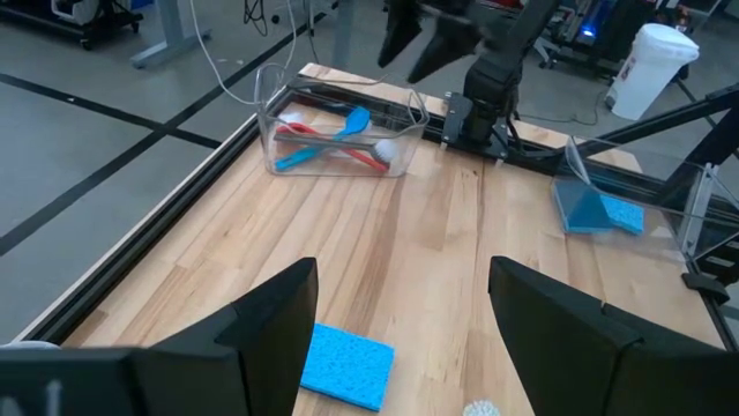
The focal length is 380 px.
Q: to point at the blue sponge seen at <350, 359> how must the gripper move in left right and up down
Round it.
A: left 3 cm / down 21 cm
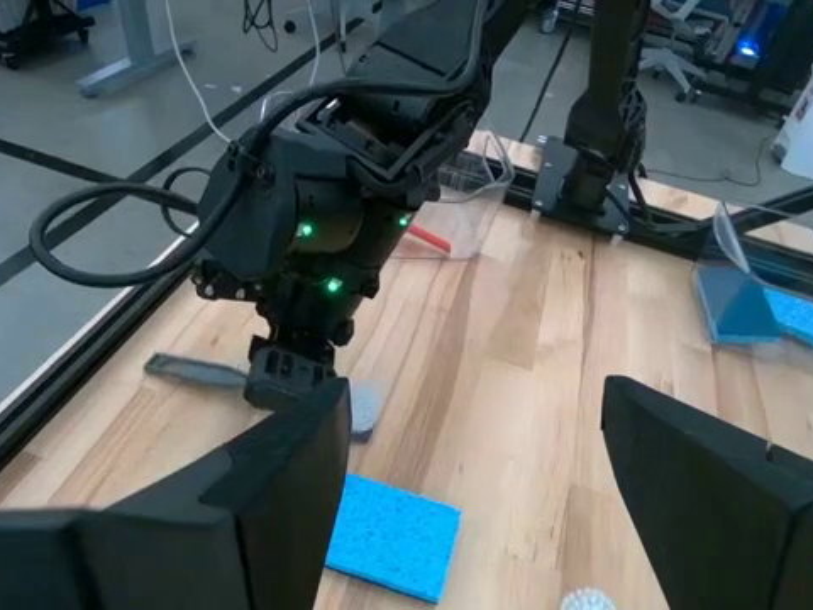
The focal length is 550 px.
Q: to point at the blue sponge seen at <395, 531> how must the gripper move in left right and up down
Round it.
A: left 4 cm / down 21 cm
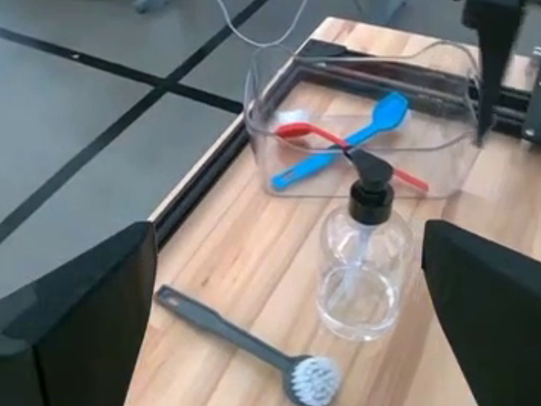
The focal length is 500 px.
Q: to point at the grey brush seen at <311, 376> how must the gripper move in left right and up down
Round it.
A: right 4 cm / down 24 cm
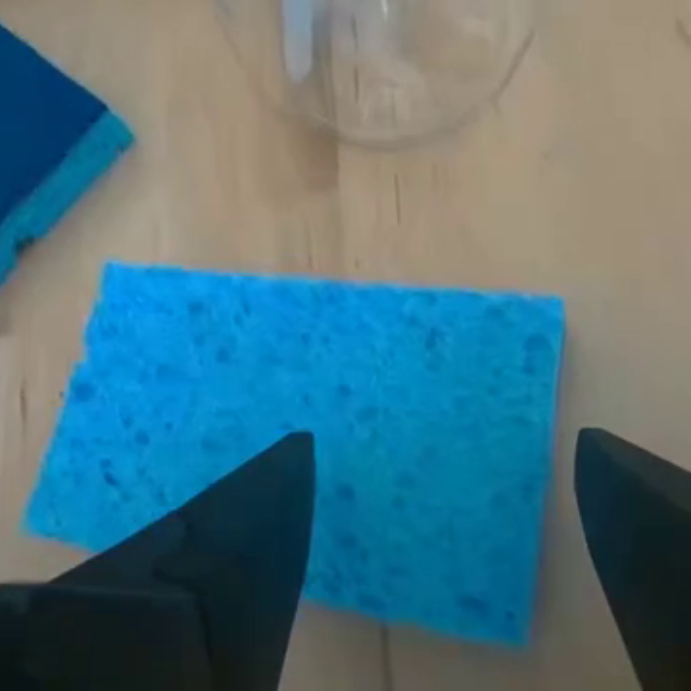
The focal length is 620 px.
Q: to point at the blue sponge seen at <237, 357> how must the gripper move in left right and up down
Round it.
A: left 4 cm / up 1 cm
